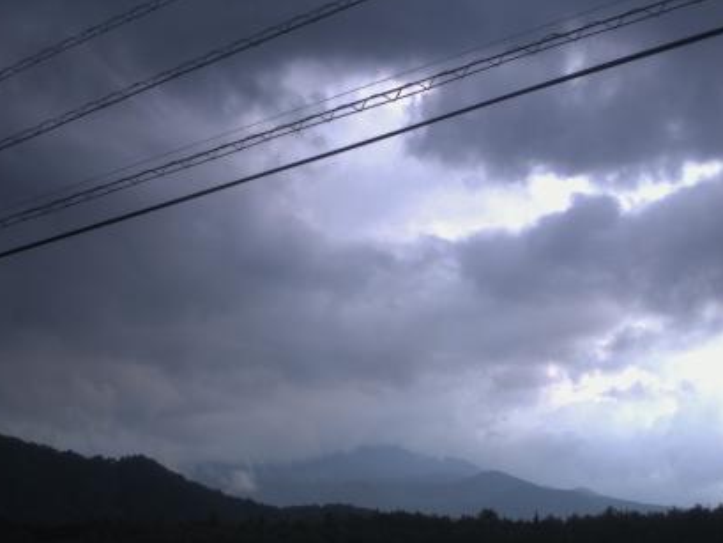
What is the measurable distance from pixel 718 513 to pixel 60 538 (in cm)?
4243

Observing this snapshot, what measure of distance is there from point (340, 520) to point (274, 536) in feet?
17.5

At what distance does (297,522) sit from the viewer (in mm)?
78172

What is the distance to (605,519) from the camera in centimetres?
6743

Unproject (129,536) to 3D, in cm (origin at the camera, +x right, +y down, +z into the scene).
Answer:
(-1565, 1790, 7754)

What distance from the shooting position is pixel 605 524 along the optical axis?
66479 mm

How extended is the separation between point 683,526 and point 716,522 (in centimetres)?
228

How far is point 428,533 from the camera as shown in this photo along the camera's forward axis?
238ft

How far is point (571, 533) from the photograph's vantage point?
6645 cm

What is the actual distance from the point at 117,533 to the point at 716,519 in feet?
129

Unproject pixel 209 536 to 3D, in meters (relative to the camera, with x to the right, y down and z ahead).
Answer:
(-9.99, 17.41, 75.57)

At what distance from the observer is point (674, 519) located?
209 ft

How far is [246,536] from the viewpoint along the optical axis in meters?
75.5

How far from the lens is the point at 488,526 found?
71.9 m

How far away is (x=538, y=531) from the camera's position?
68.1 metres

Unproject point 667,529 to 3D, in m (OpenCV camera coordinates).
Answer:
(16.45, 13.89, 62.78)
